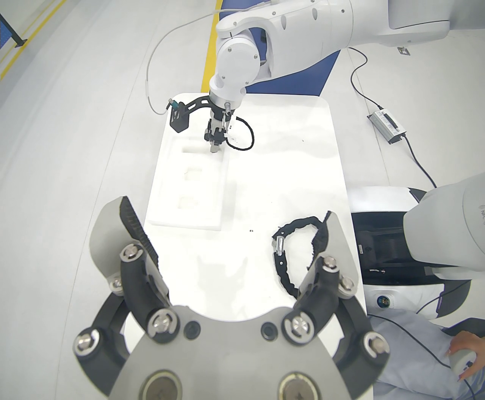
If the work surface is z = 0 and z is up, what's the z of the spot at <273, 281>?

About 0.0 centimeters.

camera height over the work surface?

About 50.1 centimeters.

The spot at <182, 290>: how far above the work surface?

About 0.0 centimeters.

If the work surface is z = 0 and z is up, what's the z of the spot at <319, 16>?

About 36.1 centimeters.

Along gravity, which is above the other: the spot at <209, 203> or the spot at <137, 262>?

The spot at <137, 262>.

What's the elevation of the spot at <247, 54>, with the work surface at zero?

About 31.9 centimeters.

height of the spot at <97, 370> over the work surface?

About 43.2 centimeters.

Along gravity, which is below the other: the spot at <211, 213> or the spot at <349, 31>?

The spot at <211, 213>.

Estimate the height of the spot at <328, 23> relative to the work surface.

About 35.3 centimeters.

